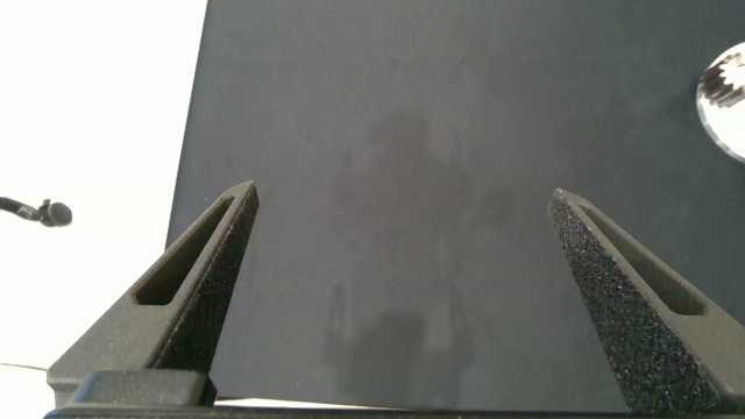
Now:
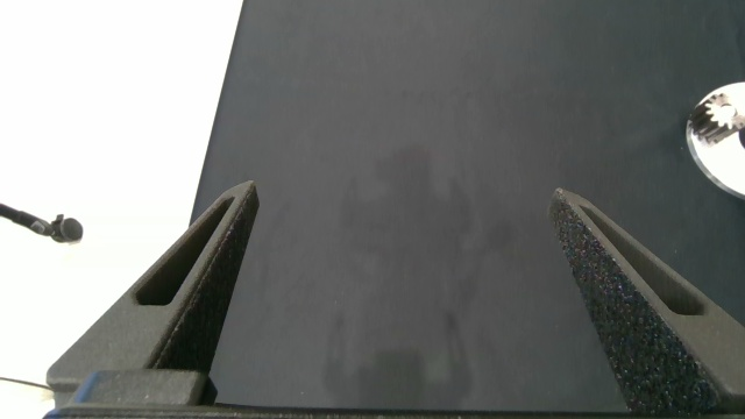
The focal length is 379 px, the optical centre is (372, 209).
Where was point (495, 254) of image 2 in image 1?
[493, 232]
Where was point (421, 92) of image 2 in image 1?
[413, 60]
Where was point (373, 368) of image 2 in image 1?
[368, 354]
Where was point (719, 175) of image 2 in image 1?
[730, 142]
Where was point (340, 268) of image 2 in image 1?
[332, 252]
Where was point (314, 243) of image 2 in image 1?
[304, 227]
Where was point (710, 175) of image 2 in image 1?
[720, 142]
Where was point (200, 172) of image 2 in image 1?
[180, 155]
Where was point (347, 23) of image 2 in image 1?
out of view
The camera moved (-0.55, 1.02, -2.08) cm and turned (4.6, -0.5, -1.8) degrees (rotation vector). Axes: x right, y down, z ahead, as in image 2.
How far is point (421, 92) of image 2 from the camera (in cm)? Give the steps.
Same point in image 1: (413, 60)
Lens distortion: small
With the camera's turn undone = (413, 60) rotated by (-4.6, 0.5, 1.8) degrees = (419, 95)
Parallax in y = 95 − 92 = 3 px, too small to triangulate
Estimated depth ≈ 43.8 cm
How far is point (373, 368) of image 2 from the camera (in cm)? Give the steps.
Same point in image 1: (368, 354)
Lens distortion: small
With the camera's turn undone = (368, 354) rotated by (-4.6, 0.5, 1.8) degrees = (366, 390)
Parallax in y = 390 − 368 = 22 px
Pixels from centre = 390 − 209 = 181 px
Depth = (focal length × move down − pixels from centre × move ahead) ÷ parallax = (379 × 1.02 − 181 × (-2.08)) ÷ 22 = (386.58 − (-376.48)) ÷ 22 = 763.06 ÷ 22 = 34.7 cm
